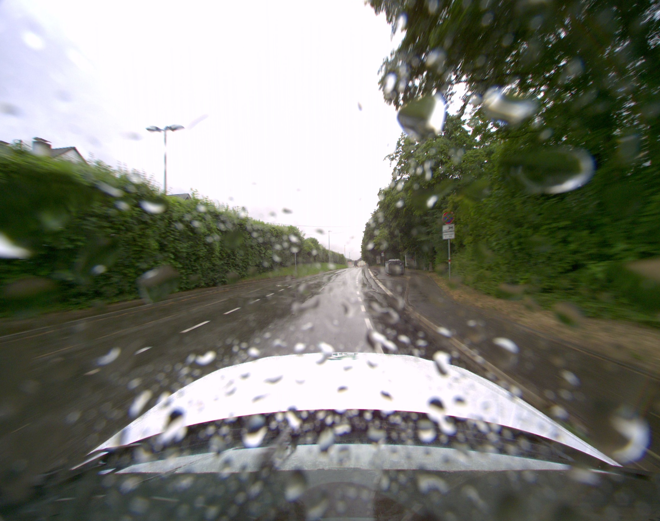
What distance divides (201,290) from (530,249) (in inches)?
534

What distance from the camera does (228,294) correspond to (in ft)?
38.4

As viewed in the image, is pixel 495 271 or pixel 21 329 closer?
pixel 21 329

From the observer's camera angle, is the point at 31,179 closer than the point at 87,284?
Yes

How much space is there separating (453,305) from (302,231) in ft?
83.9

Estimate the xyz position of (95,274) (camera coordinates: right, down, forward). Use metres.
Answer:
(-7.69, 0.48, 7.93)

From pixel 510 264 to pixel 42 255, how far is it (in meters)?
13.0

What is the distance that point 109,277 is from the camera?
27.8ft

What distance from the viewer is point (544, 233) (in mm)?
6024

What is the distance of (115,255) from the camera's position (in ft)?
27.8

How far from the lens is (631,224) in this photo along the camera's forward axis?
14.4 ft

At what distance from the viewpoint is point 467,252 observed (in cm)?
1046

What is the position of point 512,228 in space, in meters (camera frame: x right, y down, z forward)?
(5.07, -0.86, 7.04)

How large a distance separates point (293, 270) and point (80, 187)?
20924mm

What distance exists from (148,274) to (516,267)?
1316cm

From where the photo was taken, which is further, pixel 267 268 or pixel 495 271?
pixel 267 268

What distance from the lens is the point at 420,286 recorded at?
13038 mm

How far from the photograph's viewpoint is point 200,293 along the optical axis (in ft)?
39.9

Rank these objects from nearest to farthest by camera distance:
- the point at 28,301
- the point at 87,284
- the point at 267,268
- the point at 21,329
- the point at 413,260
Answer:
the point at 21,329, the point at 28,301, the point at 87,284, the point at 267,268, the point at 413,260

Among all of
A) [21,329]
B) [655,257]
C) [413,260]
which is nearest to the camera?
[655,257]

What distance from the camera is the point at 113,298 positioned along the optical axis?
8.65 meters

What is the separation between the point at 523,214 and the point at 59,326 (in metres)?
12.7

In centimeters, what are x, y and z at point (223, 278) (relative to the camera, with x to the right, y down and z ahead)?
(-683, 119, 1512)
